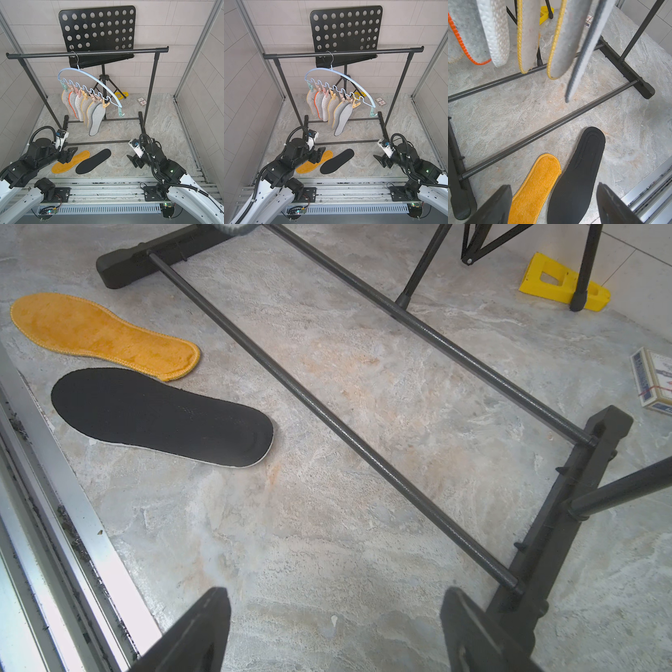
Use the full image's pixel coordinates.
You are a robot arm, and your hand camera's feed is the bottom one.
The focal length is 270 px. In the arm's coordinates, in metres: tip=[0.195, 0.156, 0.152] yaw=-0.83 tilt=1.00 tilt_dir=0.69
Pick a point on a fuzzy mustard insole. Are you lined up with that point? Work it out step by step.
Fuzzy mustard insole: pixel (102, 334)
Spot straight below the gripper: (317, 608)
Gap right in the picture ≈ -0.268 m
Gap up in the picture ≈ 0.261 m
Picture right, in the arm's axes = (cos(yaw), sin(yaw)) = (cos(-0.83), sin(-0.83)) = (0.675, -0.738)
Picture up, in the arm's axes = (-sin(yaw), cos(yaw)) = (0.738, 0.675)
Move = gap right · picture right + gap up · picture up = -0.268 · (0.675, -0.738) + 0.261 · (0.738, 0.675) = (0.012, 0.374) m
Target = tip + move = (0.195, 0.156) + (0.012, 0.374) = (0.207, 0.530) m
Distance to move = √(0.012² + 0.374²) = 0.374 m
Lined up (within 0.02 m)? 0.374 ≥ 0.02, so no
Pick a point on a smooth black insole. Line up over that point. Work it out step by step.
Smooth black insole: pixel (156, 415)
Spot straight below the gripper: (317, 608)
Gap right in the picture ≈ -0.173 m
Gap up in the picture ≈ 0.158 m
Picture right, in the arm's axes = (cos(yaw), sin(yaw)) = (cos(-0.83), sin(-0.83)) = (0.675, -0.738)
Picture up, in the arm's axes = (-sin(yaw), cos(yaw)) = (0.738, 0.675)
Move = gap right · picture right + gap up · picture up = -0.173 · (0.675, -0.738) + 0.158 · (0.738, 0.675) = (0.000, 0.234) m
Target = tip + move = (0.195, 0.156) + (0.000, 0.234) = (0.195, 0.390) m
Distance to move = √(0.000² + 0.234²) = 0.234 m
Already lined up (within 0.02 m)? 0.234 ≥ 0.02, so no
